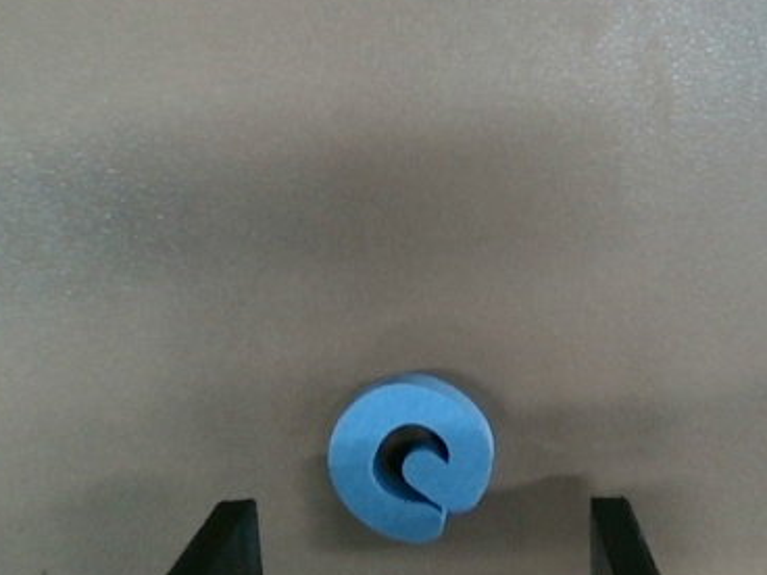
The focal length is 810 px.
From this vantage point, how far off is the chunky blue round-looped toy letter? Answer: 15.7 centimetres.
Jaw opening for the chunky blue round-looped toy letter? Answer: 3.3 centimetres.
